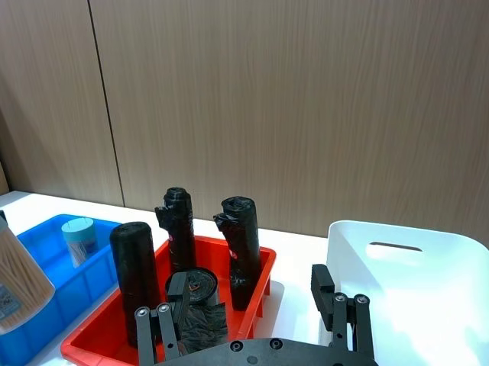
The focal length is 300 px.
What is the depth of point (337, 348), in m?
0.112
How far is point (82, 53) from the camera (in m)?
0.638
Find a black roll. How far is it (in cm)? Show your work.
Position in the image: (131, 239)
Opposite edges: (119, 286), (157, 281)
Size in the image = √((157 - 119)² + (286 - 281)²) = 38 px
Real size ≈ 4.2 cm
Depth = focal length · real size / size in the image = 300 · 4.2 / 38 = 33.2 cm
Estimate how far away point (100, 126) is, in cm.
69.5
